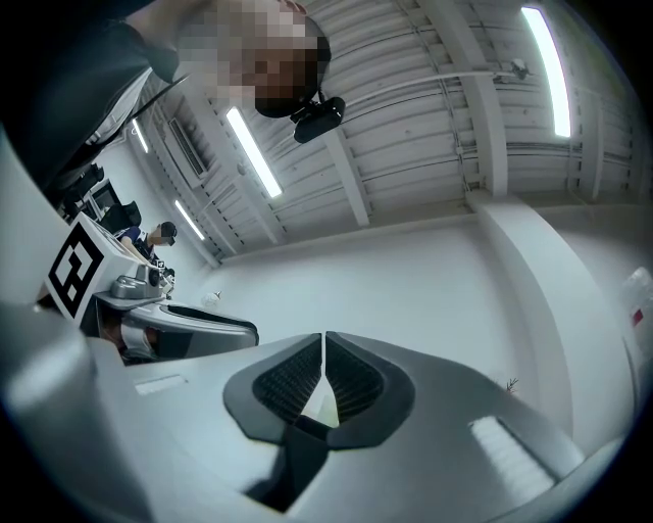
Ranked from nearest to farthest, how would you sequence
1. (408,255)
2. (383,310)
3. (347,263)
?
(383,310) < (408,255) < (347,263)

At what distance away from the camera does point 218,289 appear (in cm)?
259.0

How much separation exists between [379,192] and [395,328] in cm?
163.3

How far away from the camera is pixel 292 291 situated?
1725 mm

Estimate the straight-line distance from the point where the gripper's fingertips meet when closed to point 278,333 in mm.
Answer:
1477

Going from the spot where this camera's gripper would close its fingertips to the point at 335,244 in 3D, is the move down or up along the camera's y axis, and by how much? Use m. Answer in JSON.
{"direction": "up", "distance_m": 0.245}

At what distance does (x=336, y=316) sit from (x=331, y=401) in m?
0.839

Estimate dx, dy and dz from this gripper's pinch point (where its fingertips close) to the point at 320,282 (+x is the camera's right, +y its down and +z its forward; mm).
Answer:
(-56, 203, 1544)

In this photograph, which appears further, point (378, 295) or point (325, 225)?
point (325, 225)

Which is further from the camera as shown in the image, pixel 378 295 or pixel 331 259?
pixel 331 259

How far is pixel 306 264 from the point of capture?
79.52 inches

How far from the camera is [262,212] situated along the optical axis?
2.486m

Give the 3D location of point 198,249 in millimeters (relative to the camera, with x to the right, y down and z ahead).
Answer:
(-3181, -222, 3191)

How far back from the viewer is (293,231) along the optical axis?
2.794 metres

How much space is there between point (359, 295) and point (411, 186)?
1.470m

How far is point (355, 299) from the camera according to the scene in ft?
4.261

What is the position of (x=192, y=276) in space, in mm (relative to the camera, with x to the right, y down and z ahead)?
(-3426, 449, 3203)

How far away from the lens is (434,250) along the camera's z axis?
1.287 meters

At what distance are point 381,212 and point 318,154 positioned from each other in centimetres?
112.8

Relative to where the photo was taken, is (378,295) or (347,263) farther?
(347,263)

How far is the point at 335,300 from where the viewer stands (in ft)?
4.547

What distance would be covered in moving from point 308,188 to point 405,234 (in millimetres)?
1460

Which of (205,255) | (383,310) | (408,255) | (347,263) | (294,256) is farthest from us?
(205,255)

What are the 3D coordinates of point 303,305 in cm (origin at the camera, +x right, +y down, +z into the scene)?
(-23.0, 47.0, 149.3)

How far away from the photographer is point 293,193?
7.429ft

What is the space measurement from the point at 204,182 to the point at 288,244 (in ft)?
7.369

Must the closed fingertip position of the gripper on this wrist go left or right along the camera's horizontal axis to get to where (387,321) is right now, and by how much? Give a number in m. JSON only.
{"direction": "right", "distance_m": 0.444}
